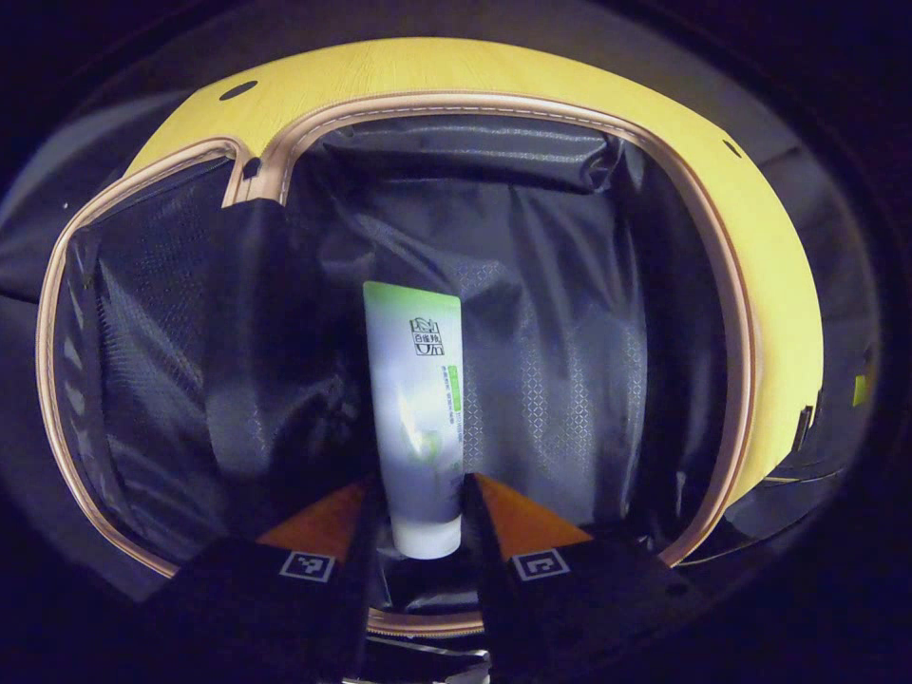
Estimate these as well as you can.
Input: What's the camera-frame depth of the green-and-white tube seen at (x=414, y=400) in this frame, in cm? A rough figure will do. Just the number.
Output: 11
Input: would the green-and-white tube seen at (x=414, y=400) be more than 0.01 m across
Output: yes
